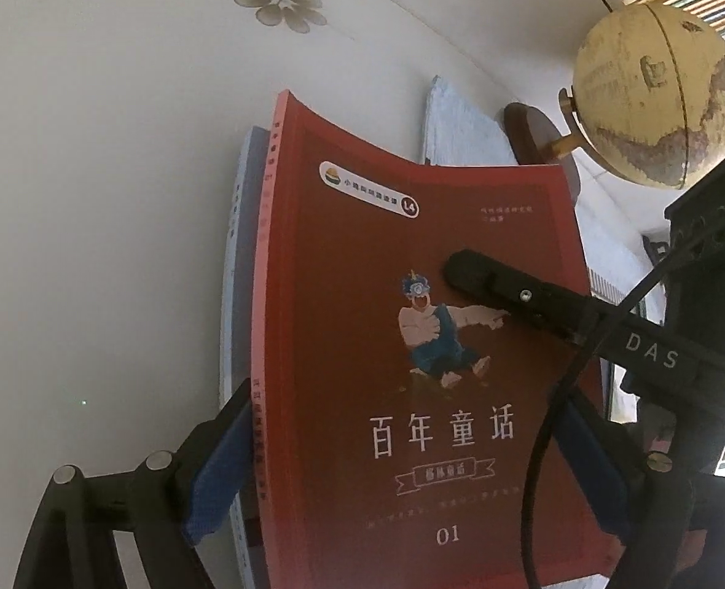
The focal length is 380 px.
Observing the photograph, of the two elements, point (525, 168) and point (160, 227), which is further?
point (525, 168)

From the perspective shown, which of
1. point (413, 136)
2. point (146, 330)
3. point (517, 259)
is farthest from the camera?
point (413, 136)

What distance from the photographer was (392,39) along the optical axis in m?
0.271

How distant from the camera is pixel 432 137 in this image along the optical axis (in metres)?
0.255

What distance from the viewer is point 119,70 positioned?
13.5 cm

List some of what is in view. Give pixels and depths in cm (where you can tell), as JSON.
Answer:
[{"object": "red book", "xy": [411, 360], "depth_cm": 15.3}, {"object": "white table", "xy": [73, 175]}, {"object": "globe", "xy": [660, 93], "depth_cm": 18.8}]

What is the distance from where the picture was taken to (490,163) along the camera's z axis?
29.6 centimetres

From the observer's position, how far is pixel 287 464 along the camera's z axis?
10.9 cm

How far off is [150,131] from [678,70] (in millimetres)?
348

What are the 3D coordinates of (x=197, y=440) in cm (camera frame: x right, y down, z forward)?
(-4.3, 3.7, 8.6)

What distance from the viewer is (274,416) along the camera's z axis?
10.9cm

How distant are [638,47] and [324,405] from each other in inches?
12.99

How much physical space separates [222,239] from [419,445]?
118mm

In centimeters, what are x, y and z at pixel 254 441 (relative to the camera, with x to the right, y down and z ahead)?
(-3.3, 4.4, 10.4)

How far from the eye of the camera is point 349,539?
11.6cm

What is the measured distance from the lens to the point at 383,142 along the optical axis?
0.226 m

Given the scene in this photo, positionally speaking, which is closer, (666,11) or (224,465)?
(224,465)

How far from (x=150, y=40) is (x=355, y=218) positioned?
0.157 meters
